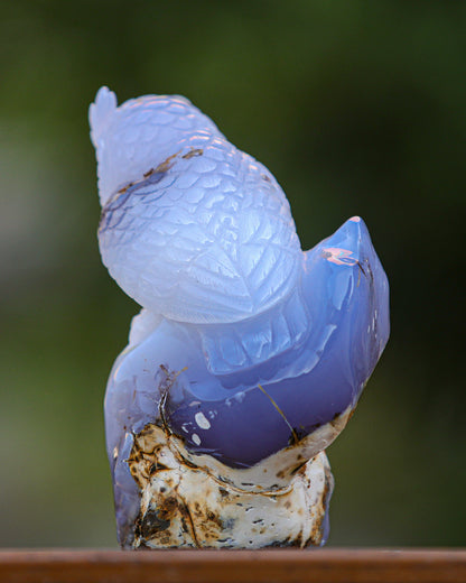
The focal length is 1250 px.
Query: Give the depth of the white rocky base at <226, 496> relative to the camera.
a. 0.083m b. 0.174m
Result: b.
